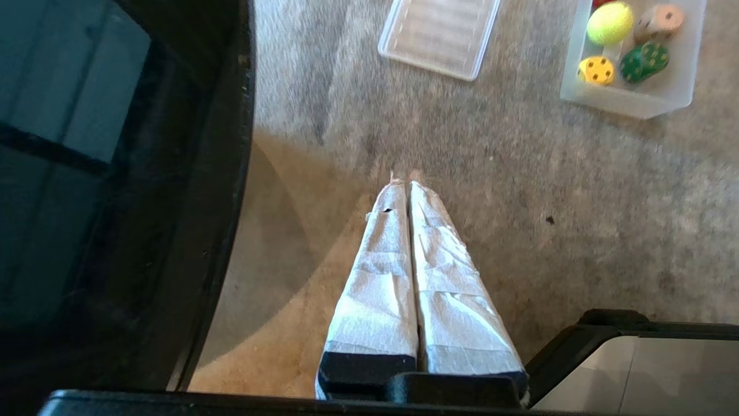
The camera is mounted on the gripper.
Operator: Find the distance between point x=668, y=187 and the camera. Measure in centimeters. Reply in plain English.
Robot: The camera sees point x=668, y=187 at a depth of 63.4 centimeters.
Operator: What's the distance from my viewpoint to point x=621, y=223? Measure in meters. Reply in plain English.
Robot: Along the camera's viewing axis, point x=621, y=223 is 0.626 meters out.
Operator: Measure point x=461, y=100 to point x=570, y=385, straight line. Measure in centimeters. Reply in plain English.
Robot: Taking depth into account, point x=461, y=100 and point x=570, y=385 are 47.9 centimeters apart.
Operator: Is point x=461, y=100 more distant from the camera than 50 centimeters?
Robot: Yes
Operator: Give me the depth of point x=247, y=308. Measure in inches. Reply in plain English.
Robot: The range from the camera to point x=247, y=308 is 24.2 inches.
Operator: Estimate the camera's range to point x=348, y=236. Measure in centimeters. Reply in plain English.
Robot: The z-distance from the camera to point x=348, y=236 is 63.2 centimeters.
